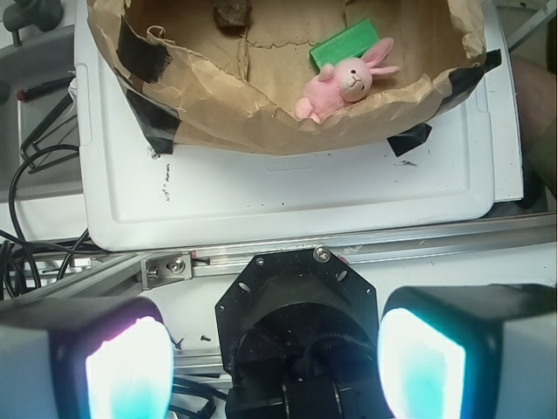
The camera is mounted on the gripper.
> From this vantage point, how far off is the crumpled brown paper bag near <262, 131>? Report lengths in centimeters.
17.0
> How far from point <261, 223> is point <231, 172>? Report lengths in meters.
0.061
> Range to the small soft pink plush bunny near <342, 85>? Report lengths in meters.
0.244
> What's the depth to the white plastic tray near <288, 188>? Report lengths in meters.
0.291
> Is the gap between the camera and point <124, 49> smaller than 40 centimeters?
Yes
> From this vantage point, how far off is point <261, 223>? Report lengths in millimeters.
291
